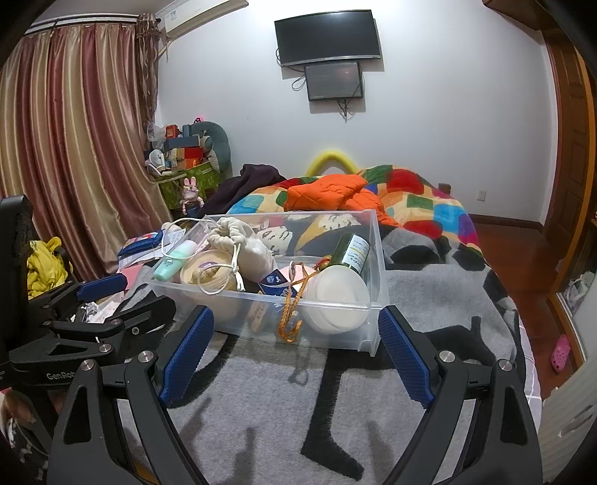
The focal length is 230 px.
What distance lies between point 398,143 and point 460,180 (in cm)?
60.7

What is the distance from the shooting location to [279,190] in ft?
3.127

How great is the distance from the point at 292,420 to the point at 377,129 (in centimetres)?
176.9

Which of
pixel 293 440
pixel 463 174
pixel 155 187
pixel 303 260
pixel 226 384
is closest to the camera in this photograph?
pixel 293 440

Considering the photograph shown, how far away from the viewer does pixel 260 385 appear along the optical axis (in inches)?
7.31

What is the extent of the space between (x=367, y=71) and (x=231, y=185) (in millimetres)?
1287

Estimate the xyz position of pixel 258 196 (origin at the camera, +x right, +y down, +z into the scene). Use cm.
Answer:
(-14.5, -21.3, 92.5)

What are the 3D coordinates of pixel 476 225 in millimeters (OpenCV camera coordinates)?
(1579, -197, 1531)

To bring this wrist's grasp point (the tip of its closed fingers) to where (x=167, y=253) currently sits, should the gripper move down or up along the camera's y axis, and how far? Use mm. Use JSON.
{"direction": "up", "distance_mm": 29}

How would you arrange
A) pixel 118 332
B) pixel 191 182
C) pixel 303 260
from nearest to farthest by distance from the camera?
pixel 118 332
pixel 303 260
pixel 191 182

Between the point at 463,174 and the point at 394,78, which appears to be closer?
the point at 394,78

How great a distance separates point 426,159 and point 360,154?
0.529m

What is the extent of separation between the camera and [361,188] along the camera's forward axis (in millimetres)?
568

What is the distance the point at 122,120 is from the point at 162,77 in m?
0.713

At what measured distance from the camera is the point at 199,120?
172.9cm

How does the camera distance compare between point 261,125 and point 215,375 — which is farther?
point 261,125

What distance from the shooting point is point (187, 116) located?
5.712 feet

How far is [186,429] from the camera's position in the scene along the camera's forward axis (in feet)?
0.466

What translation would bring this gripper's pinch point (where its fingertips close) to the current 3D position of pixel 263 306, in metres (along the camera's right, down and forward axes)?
(-0.026, 0.013, 0.058)

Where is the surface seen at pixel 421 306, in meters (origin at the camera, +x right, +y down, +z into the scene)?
(0.150, 0.068, 0.236)

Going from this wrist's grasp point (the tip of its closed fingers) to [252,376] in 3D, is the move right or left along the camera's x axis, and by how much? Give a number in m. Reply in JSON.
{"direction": "left", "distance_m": 0.041}

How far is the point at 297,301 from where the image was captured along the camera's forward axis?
0.175 meters

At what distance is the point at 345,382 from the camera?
0.179 meters

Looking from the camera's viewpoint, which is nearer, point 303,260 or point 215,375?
point 215,375

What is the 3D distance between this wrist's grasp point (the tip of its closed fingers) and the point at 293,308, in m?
0.045

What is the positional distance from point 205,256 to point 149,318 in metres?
0.147

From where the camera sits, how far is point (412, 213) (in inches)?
25.65
